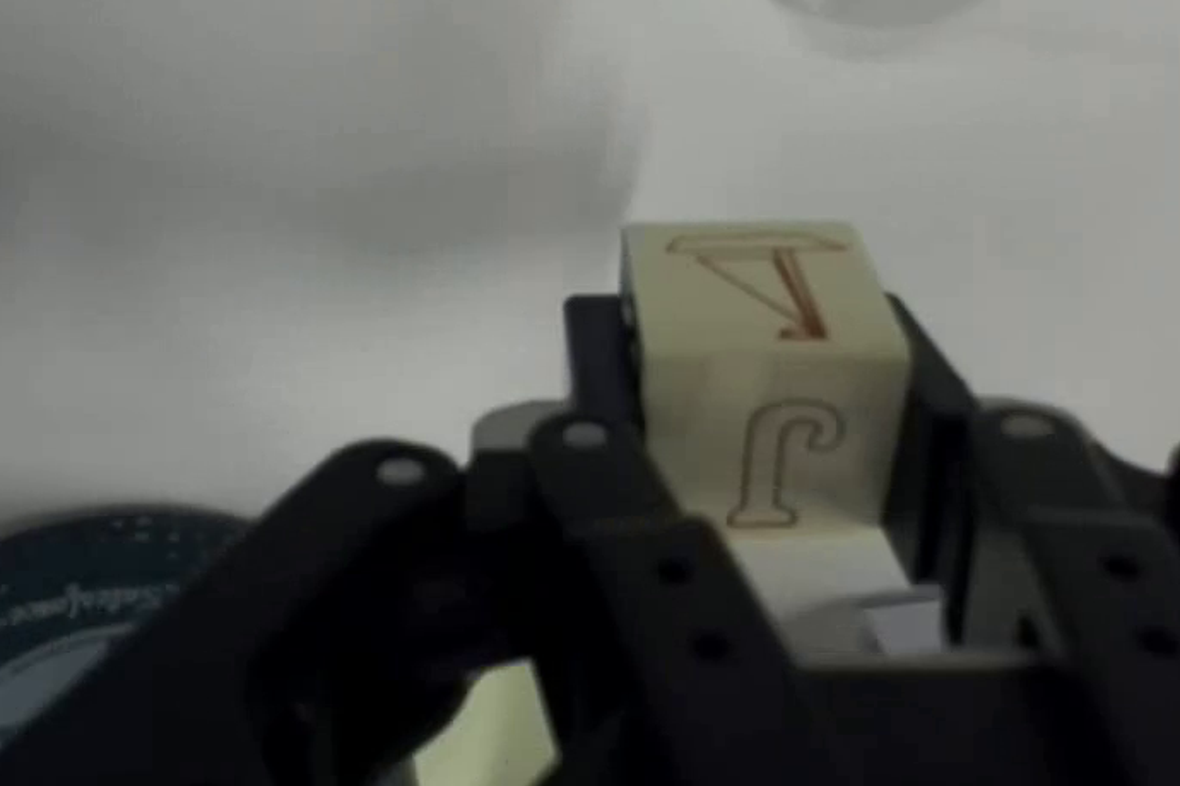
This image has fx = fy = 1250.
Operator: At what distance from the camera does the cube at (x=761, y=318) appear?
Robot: Looking through the camera, the cube at (x=761, y=318) is about 144 millimetres away.
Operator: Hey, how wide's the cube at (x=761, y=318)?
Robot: For the cube at (x=761, y=318), the width is 31 millimetres.
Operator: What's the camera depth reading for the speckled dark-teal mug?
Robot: In this image, the depth of the speckled dark-teal mug is roughly 184 millimetres.
